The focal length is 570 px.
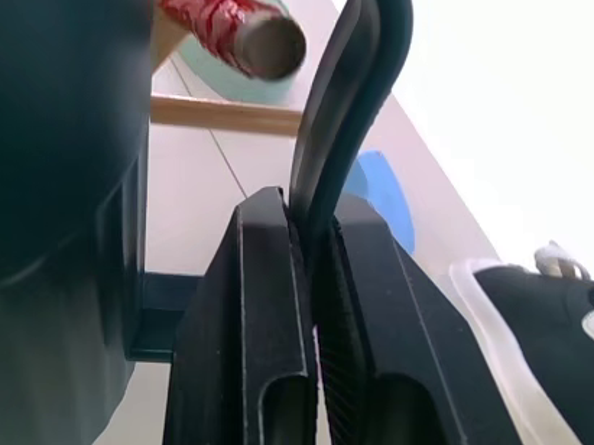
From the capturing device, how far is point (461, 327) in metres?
0.068

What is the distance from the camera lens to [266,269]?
0.233 ft

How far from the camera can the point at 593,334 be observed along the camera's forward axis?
0.986 ft

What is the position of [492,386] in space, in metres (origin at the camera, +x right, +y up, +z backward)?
(0.020, -0.017, -0.064)

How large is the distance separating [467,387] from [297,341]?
0.018 meters

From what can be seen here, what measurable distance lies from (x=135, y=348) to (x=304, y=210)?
0.152ft

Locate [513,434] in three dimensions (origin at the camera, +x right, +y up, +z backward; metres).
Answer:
(0.022, -0.021, -0.061)

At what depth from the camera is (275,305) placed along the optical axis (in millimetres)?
67

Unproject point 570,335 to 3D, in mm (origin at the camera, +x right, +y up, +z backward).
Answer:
(136, -56, -305)

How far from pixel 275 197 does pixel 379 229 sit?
1.7cm

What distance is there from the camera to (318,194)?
0.074 meters

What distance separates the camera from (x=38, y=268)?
68 millimetres

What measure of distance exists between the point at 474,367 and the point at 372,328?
0.011 metres

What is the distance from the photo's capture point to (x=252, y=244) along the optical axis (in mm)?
75

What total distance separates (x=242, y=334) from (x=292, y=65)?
33mm

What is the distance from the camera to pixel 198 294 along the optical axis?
0.070 metres

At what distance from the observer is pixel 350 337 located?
0.221 feet
